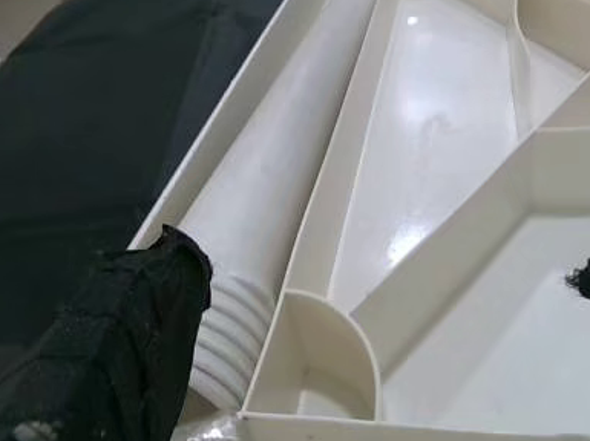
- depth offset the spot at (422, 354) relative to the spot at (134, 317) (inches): 3.5
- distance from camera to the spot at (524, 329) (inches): 6.5
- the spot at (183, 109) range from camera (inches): 13.8
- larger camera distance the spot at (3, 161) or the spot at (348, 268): spot at (3, 161)
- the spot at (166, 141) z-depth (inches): 12.8
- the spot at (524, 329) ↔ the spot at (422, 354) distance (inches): 1.1
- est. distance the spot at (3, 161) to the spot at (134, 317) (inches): 11.9
